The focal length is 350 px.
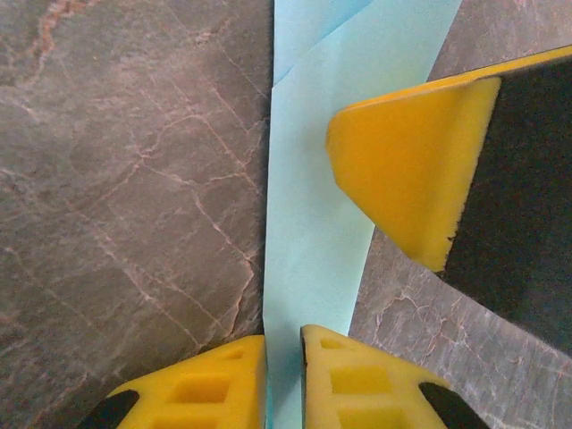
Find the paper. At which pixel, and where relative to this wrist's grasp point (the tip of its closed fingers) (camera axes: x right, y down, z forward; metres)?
[314,224], offset (0.008, -0.032, 0.008)

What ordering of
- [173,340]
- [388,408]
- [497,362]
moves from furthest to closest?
[497,362] → [173,340] → [388,408]

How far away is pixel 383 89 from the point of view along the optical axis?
113 millimetres

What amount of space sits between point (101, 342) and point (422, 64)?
5.19 inches

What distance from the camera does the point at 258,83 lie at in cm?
8.9

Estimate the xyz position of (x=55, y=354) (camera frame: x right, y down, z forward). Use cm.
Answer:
(-4.3, 2.6, 6.6)

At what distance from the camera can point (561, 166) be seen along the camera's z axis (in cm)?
5.2

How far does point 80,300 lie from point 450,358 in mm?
152

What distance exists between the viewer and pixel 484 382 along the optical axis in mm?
179

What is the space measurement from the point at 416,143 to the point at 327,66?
0.151ft

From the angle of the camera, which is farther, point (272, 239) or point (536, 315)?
point (272, 239)

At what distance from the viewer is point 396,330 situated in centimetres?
13.0

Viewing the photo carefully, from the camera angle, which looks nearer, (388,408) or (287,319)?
(388,408)

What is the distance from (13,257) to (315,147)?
7.3cm

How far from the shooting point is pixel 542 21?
0.200 meters

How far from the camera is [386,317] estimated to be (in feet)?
0.414

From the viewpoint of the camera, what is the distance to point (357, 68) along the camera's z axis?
10.5 centimetres

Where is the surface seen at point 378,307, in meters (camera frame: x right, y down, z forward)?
(0.034, 0.032, 0.123)
